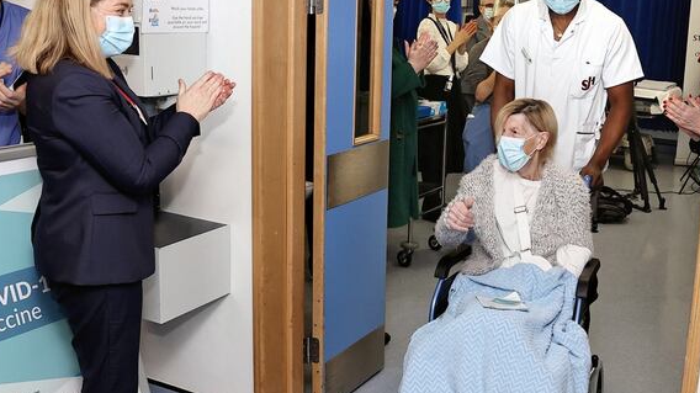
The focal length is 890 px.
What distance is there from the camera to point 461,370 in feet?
8.37

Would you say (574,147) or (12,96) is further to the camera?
(574,147)

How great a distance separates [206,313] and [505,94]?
4.68 ft

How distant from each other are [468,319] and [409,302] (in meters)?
1.85

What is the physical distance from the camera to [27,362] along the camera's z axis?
2.50 m

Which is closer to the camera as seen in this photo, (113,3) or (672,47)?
(113,3)

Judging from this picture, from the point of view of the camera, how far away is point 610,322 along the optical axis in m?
4.23

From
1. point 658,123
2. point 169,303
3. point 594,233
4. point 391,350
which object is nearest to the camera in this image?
point 169,303

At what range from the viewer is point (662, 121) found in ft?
31.2

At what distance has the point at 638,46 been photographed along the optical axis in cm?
1000

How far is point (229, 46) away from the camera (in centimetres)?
290

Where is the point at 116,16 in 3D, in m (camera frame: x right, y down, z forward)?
(-0.60, -0.46, 2.28)

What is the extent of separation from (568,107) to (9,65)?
6.39 feet

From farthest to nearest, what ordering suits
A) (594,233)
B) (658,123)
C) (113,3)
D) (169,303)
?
(658,123) > (594,233) > (169,303) > (113,3)

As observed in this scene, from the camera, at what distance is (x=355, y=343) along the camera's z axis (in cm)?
339

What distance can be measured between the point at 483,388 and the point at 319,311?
0.81m

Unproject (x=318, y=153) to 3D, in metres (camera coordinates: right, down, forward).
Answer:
(-0.11, -0.15, 3.03)

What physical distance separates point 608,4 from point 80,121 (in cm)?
892

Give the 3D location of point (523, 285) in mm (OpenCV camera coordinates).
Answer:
(543, 278, 2774)

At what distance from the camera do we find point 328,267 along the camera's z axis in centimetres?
316

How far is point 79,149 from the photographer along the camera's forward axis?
2.19 metres

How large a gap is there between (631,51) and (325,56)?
1144mm
